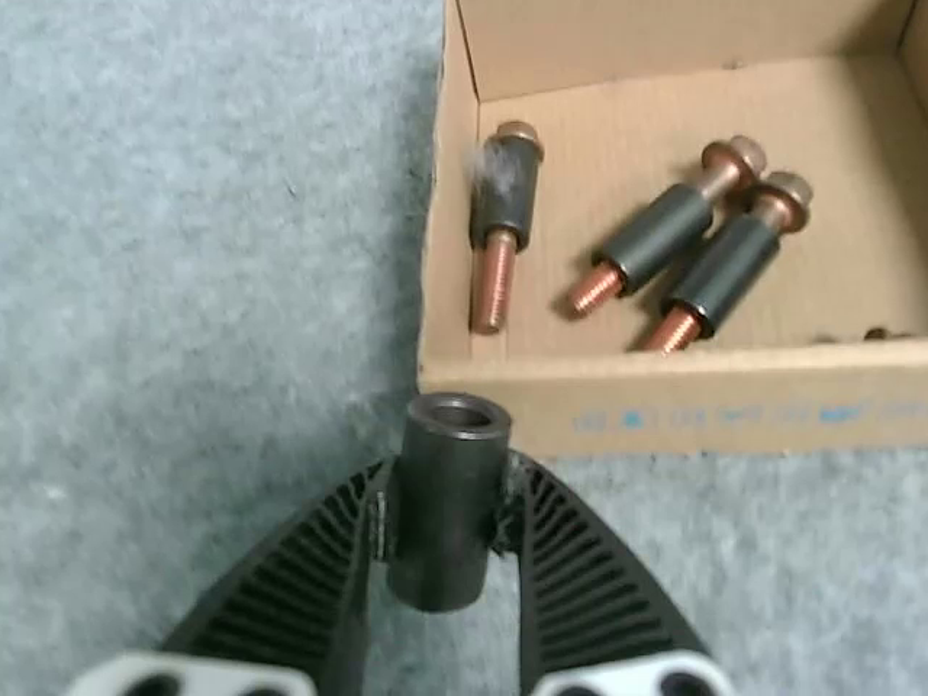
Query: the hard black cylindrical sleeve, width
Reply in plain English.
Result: The real width of the hard black cylindrical sleeve is roughly 2.2 cm.
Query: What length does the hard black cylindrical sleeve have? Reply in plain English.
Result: End to end, the hard black cylindrical sleeve spans about 4.1 cm.
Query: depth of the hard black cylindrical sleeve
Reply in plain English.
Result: The picture puts the hard black cylindrical sleeve at a depth of 11.7 cm.
